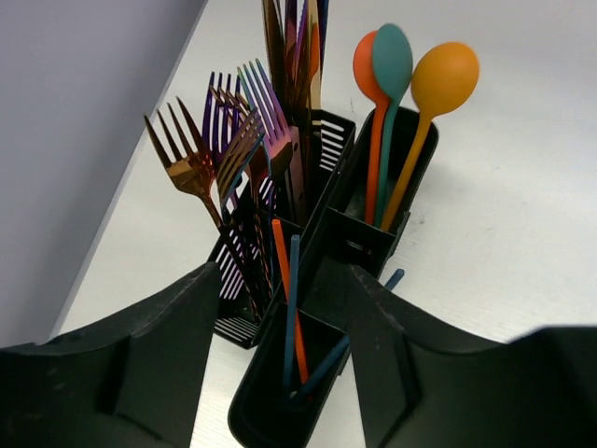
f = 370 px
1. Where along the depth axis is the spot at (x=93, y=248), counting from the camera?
about 367 millimetres
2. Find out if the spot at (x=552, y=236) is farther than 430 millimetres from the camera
no
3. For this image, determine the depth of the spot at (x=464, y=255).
about 319 millimetres
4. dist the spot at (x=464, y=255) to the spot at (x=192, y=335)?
about 274 millimetres
